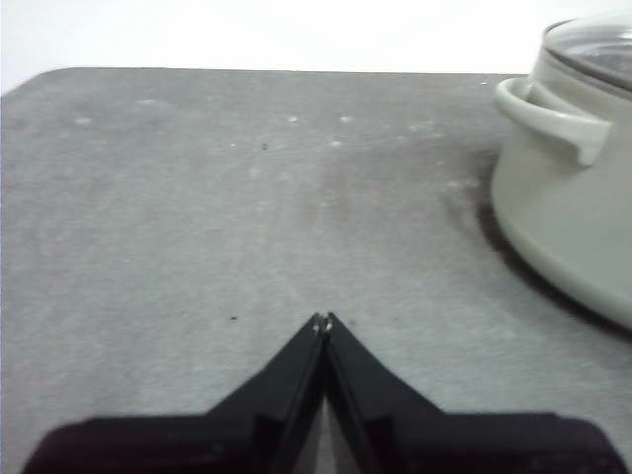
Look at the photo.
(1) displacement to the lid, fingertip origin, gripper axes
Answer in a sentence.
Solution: Go 20.1 centimetres to the right, 8.9 centimetres up and 25.3 centimetres forward.
